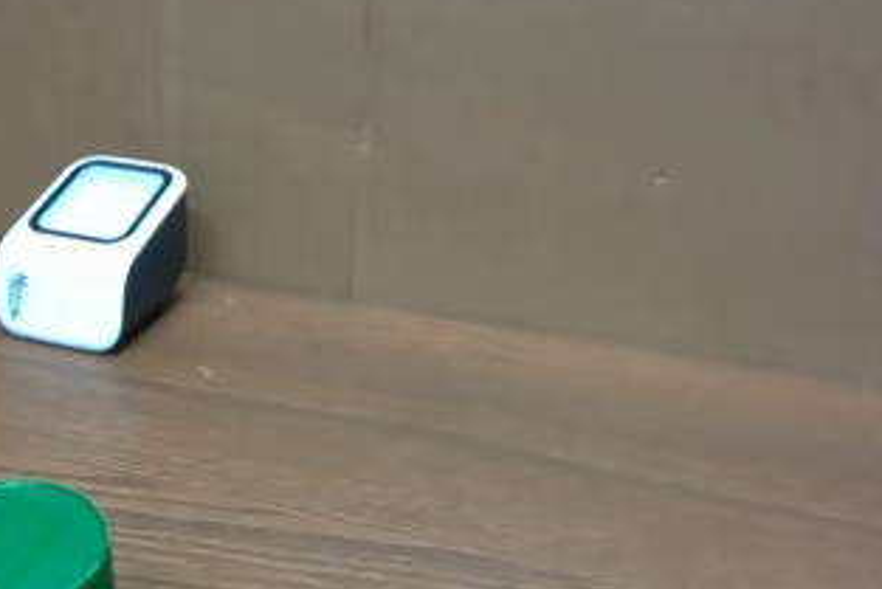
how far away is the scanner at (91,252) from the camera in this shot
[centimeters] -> About 54.6 cm.
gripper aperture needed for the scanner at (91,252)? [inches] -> About 4.5 in.
